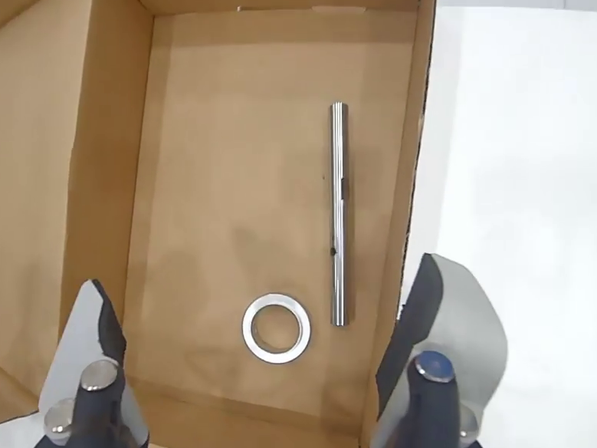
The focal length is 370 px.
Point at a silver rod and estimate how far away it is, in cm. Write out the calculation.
Location: (339, 110)
Edges: (339, 102), (339, 326)
Size in the image = 326 - 102 = 224 px
Physical size ≈ 15.7 cm
Depth = focal length · physical size / size in the image = 370 · 15.7 / 224 = 25.9 cm
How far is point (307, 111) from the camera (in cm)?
28.4
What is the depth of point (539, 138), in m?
0.237
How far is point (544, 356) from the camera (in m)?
0.239
